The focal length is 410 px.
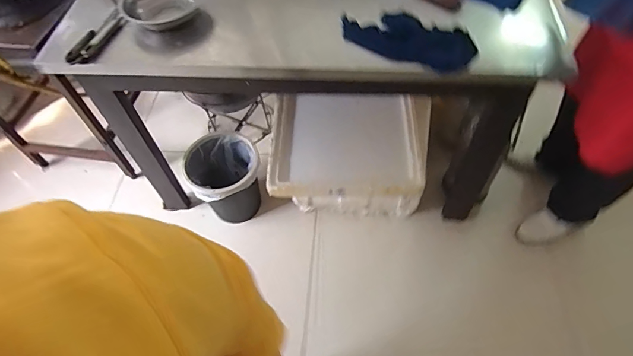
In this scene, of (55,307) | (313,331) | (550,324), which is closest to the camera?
(55,307)

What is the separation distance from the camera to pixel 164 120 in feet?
6.253

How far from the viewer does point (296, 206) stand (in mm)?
1464

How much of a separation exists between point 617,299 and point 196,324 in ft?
3.976

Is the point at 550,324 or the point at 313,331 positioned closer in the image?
the point at 550,324

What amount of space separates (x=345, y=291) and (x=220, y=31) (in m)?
0.875

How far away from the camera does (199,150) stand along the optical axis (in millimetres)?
1371

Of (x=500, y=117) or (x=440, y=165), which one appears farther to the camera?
(x=440, y=165)

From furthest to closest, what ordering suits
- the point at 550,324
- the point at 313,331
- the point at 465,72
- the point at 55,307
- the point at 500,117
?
the point at 313,331 → the point at 550,324 → the point at 500,117 → the point at 465,72 → the point at 55,307

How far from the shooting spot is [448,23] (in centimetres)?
90.6

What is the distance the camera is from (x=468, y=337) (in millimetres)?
1165

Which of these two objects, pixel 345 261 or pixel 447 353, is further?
pixel 345 261

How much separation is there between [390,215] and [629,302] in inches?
27.27

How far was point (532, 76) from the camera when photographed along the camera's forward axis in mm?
861

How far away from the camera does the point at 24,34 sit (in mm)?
1151

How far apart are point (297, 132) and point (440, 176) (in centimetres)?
58.2

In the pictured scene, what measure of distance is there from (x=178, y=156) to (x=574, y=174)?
143.8 centimetres

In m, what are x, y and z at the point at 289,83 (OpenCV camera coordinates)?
(-0.062, -0.215, 0.933)

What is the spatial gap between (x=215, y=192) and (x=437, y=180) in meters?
0.771

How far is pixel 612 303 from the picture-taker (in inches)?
41.96

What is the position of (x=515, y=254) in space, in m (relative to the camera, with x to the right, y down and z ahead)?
(0.631, 0.244, 1.300)

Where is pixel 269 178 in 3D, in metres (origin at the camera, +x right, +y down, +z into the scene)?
(-0.135, 0.003, 1.168)

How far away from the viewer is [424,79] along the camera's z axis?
867 millimetres
